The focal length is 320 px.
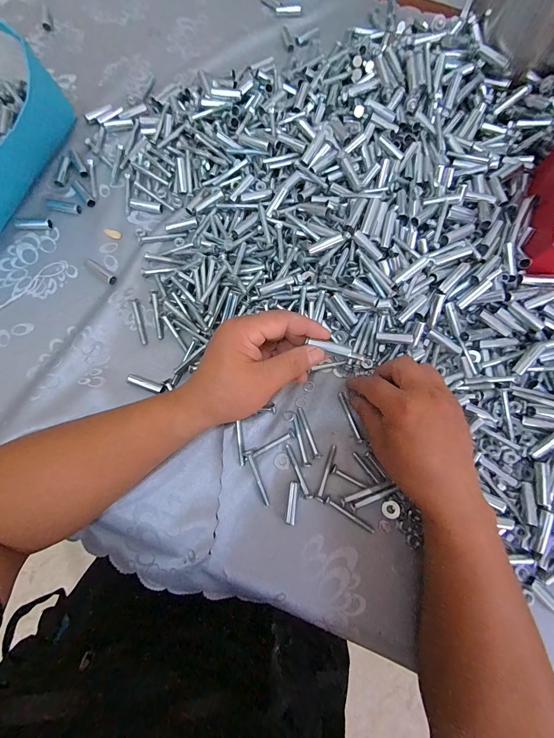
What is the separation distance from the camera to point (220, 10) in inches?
20.22

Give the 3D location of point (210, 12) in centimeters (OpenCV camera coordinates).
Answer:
(-10.5, -56.5, 51.4)

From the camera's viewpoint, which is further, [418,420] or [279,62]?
[279,62]

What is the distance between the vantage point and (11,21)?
47.3cm

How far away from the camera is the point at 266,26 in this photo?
50.1cm

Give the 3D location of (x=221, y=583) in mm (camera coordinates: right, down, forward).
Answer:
(-54, 207, 314)

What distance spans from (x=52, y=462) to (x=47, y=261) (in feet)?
0.851

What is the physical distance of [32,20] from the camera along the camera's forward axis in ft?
1.584

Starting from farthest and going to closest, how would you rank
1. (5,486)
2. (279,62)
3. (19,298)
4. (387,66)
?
(279,62) > (387,66) > (19,298) > (5,486)

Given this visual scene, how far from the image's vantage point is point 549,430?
1.079 ft

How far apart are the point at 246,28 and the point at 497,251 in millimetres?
513

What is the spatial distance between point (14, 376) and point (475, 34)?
69.3 centimetres

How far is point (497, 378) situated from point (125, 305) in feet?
1.364

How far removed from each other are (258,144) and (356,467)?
0.404 metres

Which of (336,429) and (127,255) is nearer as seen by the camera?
(336,429)

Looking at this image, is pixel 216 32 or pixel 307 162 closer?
pixel 307 162

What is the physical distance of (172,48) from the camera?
487 mm

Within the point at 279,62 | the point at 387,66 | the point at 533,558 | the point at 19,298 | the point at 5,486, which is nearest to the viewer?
the point at 5,486

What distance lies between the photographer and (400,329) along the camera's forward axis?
364 mm

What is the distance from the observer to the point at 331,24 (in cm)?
49.6

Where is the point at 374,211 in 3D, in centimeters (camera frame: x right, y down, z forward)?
(10.8, -17.4, 35.8)

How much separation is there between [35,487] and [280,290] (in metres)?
0.279

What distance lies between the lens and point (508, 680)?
0.230m
